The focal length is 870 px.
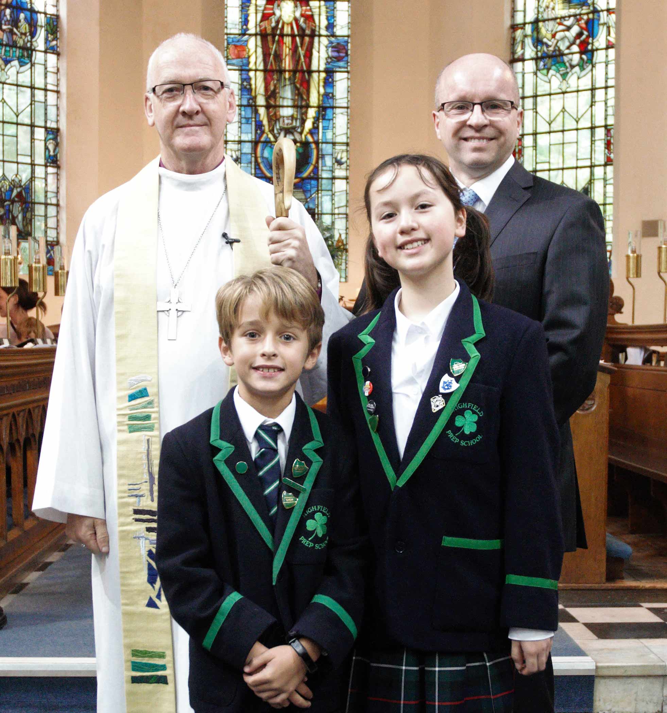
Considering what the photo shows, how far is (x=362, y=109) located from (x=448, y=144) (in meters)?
11.4

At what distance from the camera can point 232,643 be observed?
66.5 inches

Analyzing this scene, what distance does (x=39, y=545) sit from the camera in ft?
15.9

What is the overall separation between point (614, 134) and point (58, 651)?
1038 centimetres

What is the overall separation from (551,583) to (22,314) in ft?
20.8

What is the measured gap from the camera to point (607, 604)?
4.10m

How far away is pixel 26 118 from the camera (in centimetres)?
1230

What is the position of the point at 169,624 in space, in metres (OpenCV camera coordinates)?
(-0.45, 0.73, 2.37)

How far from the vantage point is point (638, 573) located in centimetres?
473

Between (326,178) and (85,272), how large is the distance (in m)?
11.3

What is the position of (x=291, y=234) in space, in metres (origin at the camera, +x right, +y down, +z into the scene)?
(-0.10, -0.29, 2.10)

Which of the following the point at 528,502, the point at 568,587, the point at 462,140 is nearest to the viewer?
the point at 528,502

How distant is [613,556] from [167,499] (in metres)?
3.32

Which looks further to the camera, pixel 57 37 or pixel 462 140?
pixel 57 37

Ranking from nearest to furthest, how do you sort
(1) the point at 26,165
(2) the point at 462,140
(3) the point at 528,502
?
(3) the point at 528,502 → (2) the point at 462,140 → (1) the point at 26,165

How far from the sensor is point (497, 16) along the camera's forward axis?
40.1 feet

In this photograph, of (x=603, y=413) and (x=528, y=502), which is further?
(x=603, y=413)

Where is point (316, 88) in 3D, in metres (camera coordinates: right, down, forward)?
(-0.26, -4.20, 13.60)

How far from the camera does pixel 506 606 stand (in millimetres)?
1700

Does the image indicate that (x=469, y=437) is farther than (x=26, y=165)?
No

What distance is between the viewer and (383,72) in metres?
12.9

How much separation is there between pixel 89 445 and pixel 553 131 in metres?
11.3

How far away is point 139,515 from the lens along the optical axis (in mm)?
2373
